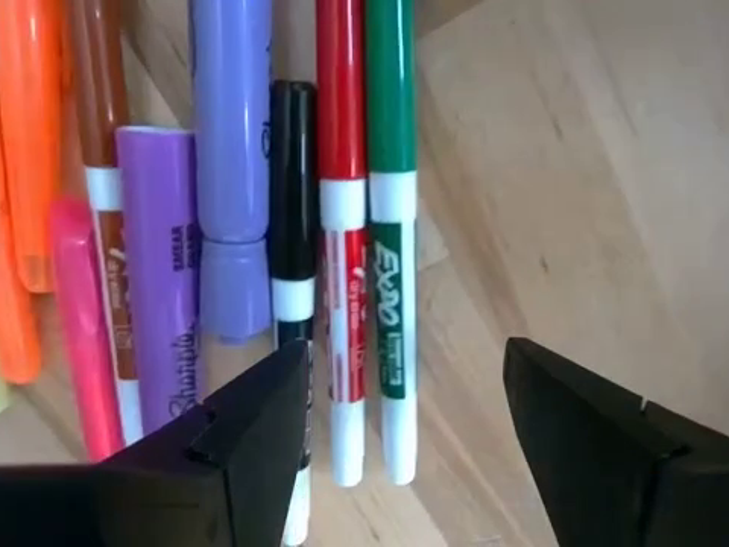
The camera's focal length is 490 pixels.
What's the 3D distance the green marker located at 389,213 to the spot at pixel 662,87, in inches? Tell me briefly.
Close to 2.7 in.
Depth check: which is nearer the camera, the spot at pixel 556,468 or the green marker located at 389,213? Tell me briefly.
Going with the spot at pixel 556,468.
What's the distance to the red marker located at 340,213 from the camera position, in inches? Tell me briefly.
Around 4.6 in.
Tell me how far into the scene the black marker located at 289,213 sits, measured from the camera. Report lengths in inches. Tell me briefly.
4.9 in from the camera.
